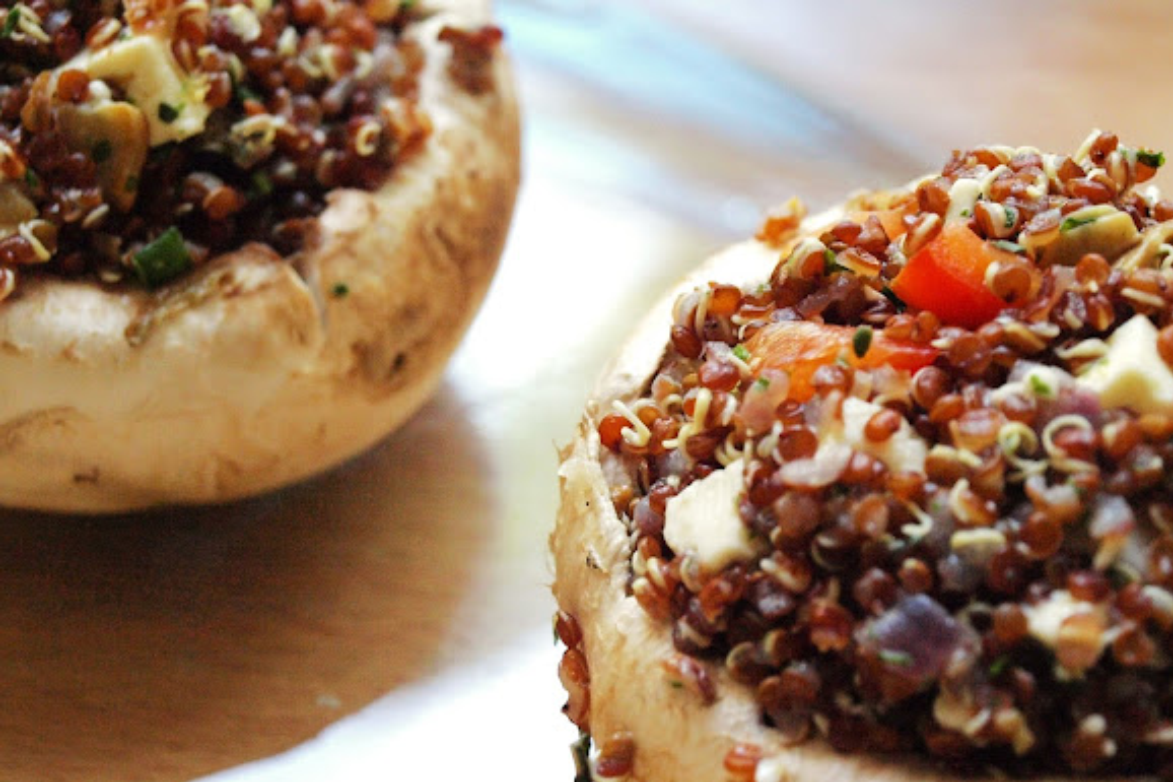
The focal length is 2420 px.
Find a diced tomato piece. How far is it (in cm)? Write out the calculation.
Location: (824, 352)
Edges: (745, 348), (936, 354)
Size in the image = √((936 − 745)² + (354 − 348)²) = 191 px
Actual size ≈ 1.4 cm
Depth = focal length × actual size / size in the image = 2420 × 1.4 / 191 = 17.7 cm
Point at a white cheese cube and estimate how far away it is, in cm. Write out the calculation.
Location: (153, 86)
Edges: (104, 47), (201, 126)
Size in the image = √((201 − 104)² + (126 − 47)²) = 125 px
Actual size ≈ 1.0 cm
Depth = focal length × actual size / size in the image = 2420 × 1.0 / 125 = 19.4 cm
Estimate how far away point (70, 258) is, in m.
0.192
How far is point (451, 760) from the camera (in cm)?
19.9
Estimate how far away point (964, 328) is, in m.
0.172
